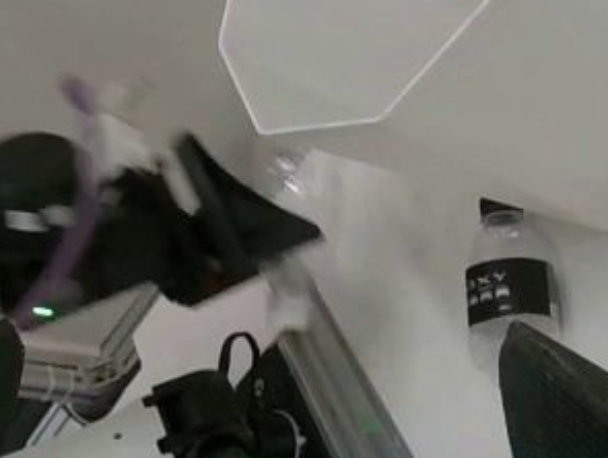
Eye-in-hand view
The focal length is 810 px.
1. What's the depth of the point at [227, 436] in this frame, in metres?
0.655 metres.
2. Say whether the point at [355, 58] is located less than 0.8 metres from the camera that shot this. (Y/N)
Y.
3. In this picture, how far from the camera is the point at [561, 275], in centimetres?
59.7 centimetres.
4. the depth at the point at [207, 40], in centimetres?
80.9 centimetres.
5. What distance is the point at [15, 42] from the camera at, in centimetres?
72.8 centimetres.
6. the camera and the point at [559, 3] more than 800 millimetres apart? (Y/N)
N.
